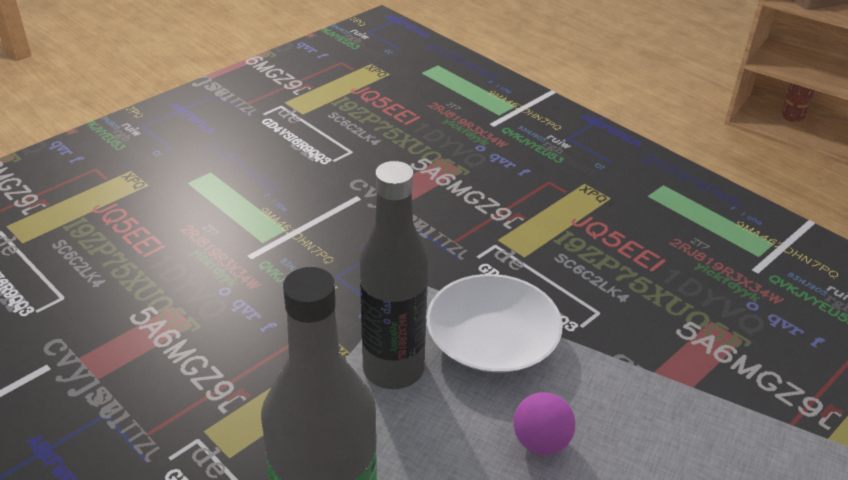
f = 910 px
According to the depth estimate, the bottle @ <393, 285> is 0.775m from the camera.
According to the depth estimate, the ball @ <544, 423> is 0.775m from the camera.
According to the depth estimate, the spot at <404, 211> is 0.746m from the camera.
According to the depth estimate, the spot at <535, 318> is 0.923m from the camera.
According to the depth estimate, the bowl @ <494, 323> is 0.925m from the camera.
